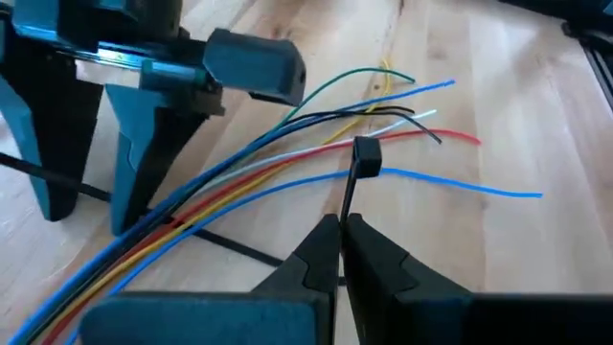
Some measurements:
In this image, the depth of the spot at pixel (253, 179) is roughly 0.20 m.
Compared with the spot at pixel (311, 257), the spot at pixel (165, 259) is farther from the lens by 0.09 m.
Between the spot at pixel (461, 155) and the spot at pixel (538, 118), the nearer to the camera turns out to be the spot at pixel (461, 155).
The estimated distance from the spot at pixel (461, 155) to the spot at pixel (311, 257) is 0.20 m.
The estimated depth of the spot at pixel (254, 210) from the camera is 0.19 m.
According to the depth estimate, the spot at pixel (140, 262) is 0.16 m from the camera.
